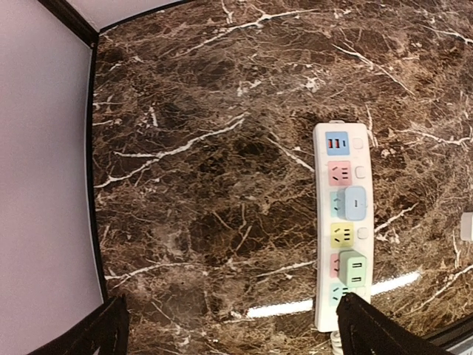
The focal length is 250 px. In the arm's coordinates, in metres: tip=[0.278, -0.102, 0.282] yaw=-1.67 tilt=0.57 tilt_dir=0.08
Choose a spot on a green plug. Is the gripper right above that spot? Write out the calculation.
Green plug: pixel (352, 274)
Where the gripper would land: (256, 242)
Error right in the image ≈ 0.118 m
Error up in the image ≈ -0.036 m
Image right, in the arm's axes = (cos(yaw), sin(yaw)) = (cos(-1.67), sin(-1.67)) = (-0.099, -0.995)
Image up, in the arm's axes = (-sin(yaw), cos(yaw)) = (0.995, -0.099)
Move = error right × image right + error up × image up = 0.118 × (-0.099, -0.995) + (-0.036) × (0.995, -0.099) = (-0.048, -0.114) m
Goal = tip + move = (0.278, -0.102) + (-0.048, -0.114) = (0.230, -0.216) m
Distance to move = √((-0.048)² + (-0.114)²) = 0.124 m
Lined up (within 0.02 m)? 0.124 ≥ 0.02, so no
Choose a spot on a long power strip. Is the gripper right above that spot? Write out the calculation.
Long power strip: pixel (350, 177)
Where the gripper would land: (256, 242)
Error right in the image ≈ 0.134 m
Error up in the image ≈ 0.086 m
Image right, in the arm's axes = (cos(yaw), sin(yaw)) = (cos(-1.67), sin(-1.67)) = (-0.099, -0.995)
Image up, in the arm's axes = (-sin(yaw), cos(yaw)) = (0.995, -0.099)
Move = error right × image right + error up × image up = 0.134 × (-0.099, -0.995) + 0.086 × (0.995, -0.099) = (0.072, -0.142) m
Goal = tip + move = (0.278, -0.102) + (0.072, -0.142) = (0.350, -0.244) m
Distance to move = √(0.072² + (-0.142)²) = 0.159 m
Lined up (within 0.02 m)? 0.159 ≥ 0.02, so no
